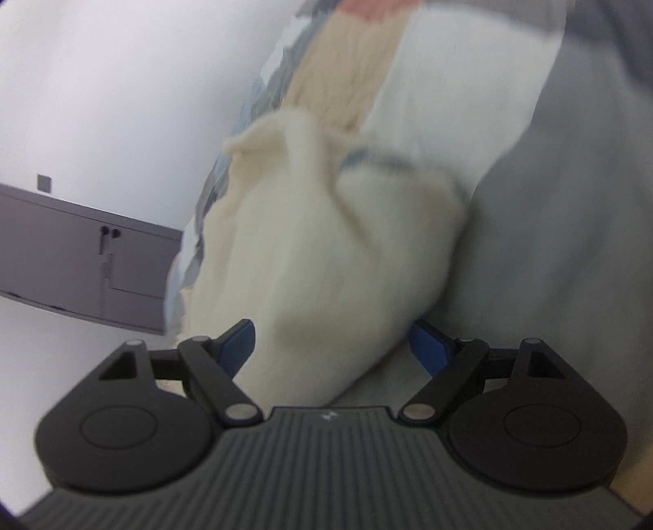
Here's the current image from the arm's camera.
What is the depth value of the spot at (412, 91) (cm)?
19

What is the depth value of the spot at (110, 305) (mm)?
1531

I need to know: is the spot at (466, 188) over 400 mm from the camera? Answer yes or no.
no

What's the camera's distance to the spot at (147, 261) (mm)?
1448

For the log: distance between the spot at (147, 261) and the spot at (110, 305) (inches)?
19

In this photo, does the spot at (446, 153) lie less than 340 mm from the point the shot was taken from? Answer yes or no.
yes

